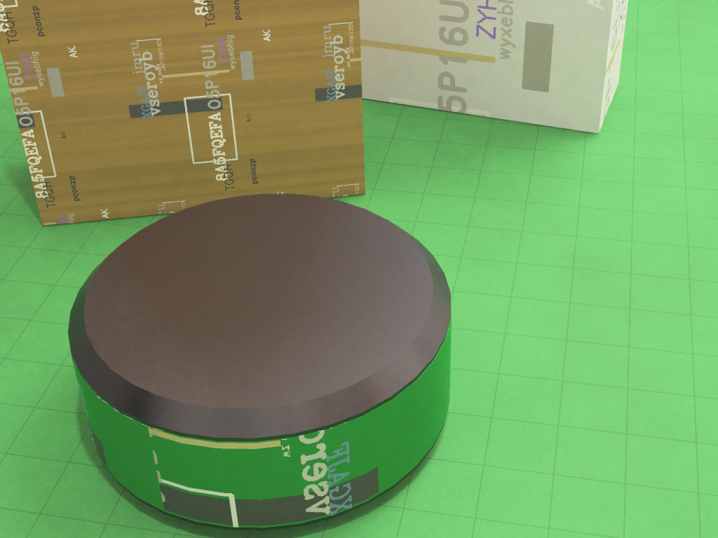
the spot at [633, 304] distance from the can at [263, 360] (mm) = 114
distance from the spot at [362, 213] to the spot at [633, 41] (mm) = 194
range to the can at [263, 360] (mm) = 230
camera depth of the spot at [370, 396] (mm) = 224
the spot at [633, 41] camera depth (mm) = 422
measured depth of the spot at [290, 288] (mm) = 249
